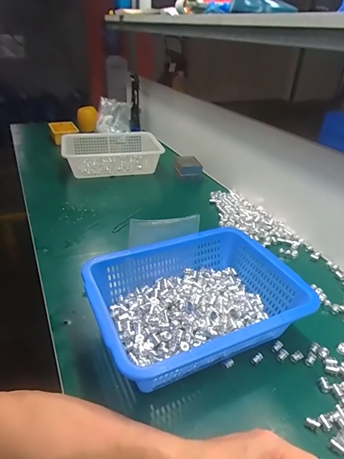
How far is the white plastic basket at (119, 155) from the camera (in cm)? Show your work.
Endpoints: (61, 154), (164, 152)
True span ~ 34.9 cm
Span in pixels = sqrt((164 - 61)**2 + (154 - 152)**2) = 103 px
Focal length ~ 320 px
Depth = focal length * true span / span in pixels = 320 * 34.9 / 103 = 108.4 cm
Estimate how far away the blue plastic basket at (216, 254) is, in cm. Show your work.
Endpoints: (116, 367), (307, 285)
True span ~ 32.4 cm
Span in pixels = sqrt((307 - 116)**2 + (367 - 285)**2) = 208 px
Depth = focal length * true span / span in pixels = 320 * 32.4 / 208 = 49.8 cm
